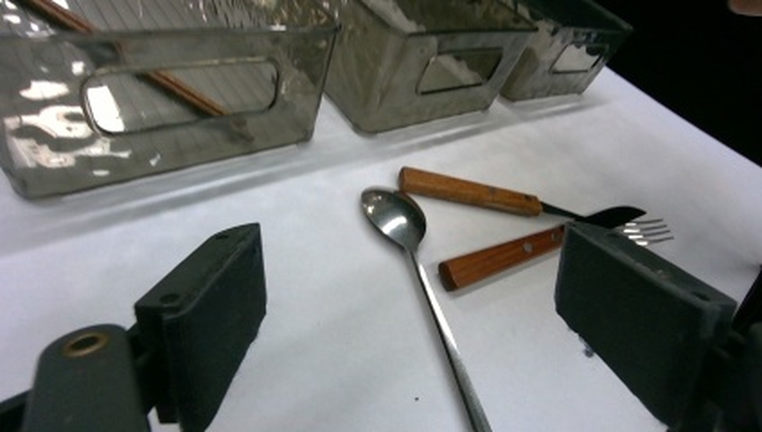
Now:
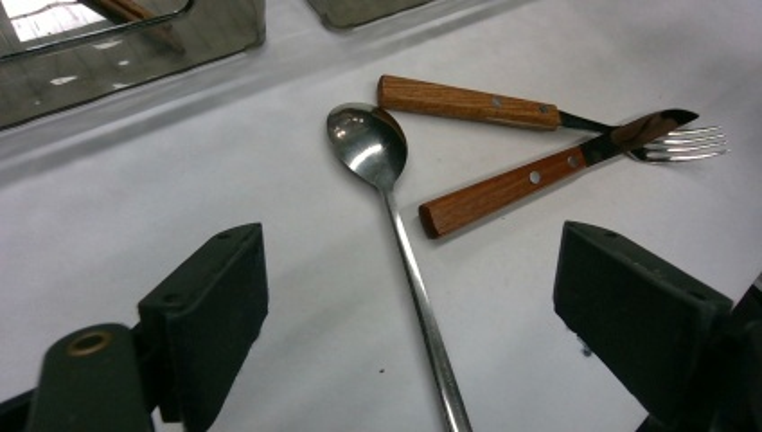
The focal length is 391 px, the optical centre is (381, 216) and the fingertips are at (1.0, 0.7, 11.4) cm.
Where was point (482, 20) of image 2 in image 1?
[473, 136]
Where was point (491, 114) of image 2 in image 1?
[488, 199]
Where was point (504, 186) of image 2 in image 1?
[504, 252]
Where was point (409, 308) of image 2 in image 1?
[437, 346]
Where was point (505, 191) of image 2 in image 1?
[506, 256]
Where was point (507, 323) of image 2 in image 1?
[519, 364]
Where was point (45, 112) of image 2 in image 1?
[143, 175]
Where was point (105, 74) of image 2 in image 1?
[190, 151]
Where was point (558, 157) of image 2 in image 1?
[543, 234]
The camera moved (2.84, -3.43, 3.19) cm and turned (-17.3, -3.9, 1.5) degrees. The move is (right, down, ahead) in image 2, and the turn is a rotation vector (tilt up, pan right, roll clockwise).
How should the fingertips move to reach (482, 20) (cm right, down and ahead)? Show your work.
Same point in image 1: (473, 136)
Lens distortion: small
Without the rotation = (473, 136) rotated by (17.3, 3.9, -1.5) degrees = (511, -6)
Disparity in x = 511 - 482 = 29 px
Pixels from centre = 511 - 381 = 130 px
Depth = (focal length * move right - pixels from centre * move ahead) / disparity = (391 * 2.84 - 130 * 3.19) / 29 = (1110.44 - 414.7) / 29 = 695.74 / 29 = 24.0 cm
Right of the camera = (x - centre x) * depth / focal length = (482 - 381) * 24.0 / 391 = 6.2 cm
Down from the camera = (y - centre y) * depth / focal length = (20 - 216) * 24.0 / 391 = -12.0 cm
From the fingertips = (right, down, depth) - fingertips = (6.2, -12.0, 24.0) - (1.0, 0.7, 11.4) = (5.2, -12.7, 12.6) cm
Would the fingertips close on that exact spot? no
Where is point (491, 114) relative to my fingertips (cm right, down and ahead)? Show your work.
Same point in image 1: (488, 199)
Lens distortion: small
Without the rotation = (488, 199) rotated by (17.3, 3.9, -1.5) degrees = (523, 70)
Disparity in y = 70 - 114 = -44 px
Pixels from centre = 70 - 216 = -146 px
Depth = (focal length * move down - pixels from centre * move ahead) / disparity = (391 * (-3.43) - (-146) * 3.19) / (-44) = (-1341.13 - (-465.74)) / (-44) = -875.39 / (-44) = 19.9 cm
Right of the camera = (x - centre x) * depth / focal length = (491 - 381) * 19.9 / 391 = 5.6 cm
Down from the camera = (y - centre y) * depth / focal length = (114 - 216) * 19.9 / 391 = -5.2 cm
From the fingertips = (right, down, depth) - fingertips = (5.6, -5.2, 19.9) - (1.0, 0.7, 11.4) = (4.6, -5.9, 8.5) cm
Would the fingertips close on that exact spot? no
